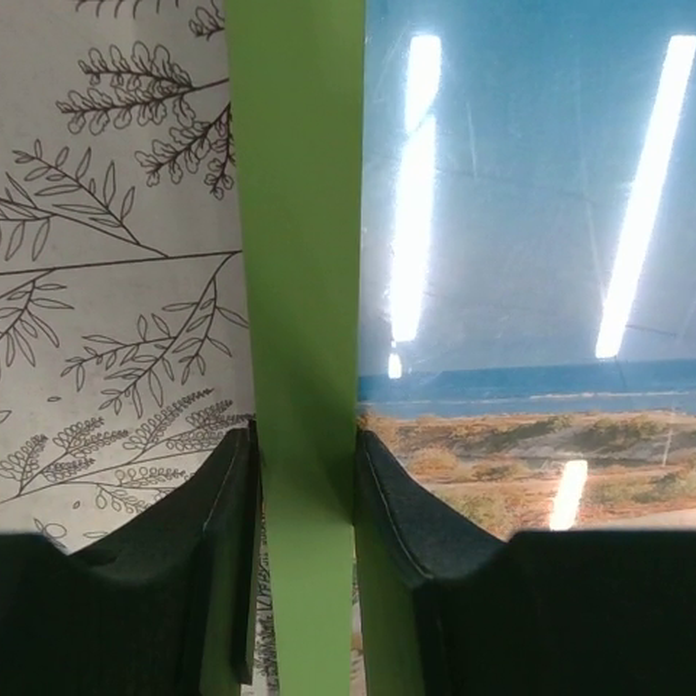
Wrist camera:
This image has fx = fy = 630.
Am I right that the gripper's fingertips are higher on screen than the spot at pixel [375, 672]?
Yes.
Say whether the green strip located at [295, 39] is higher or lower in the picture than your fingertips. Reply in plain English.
In the picture, the green strip located at [295, 39] appears higher than the fingertips.
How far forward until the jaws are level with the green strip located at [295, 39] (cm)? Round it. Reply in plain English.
The green strip located at [295, 39] is 1 centimeter ahead.
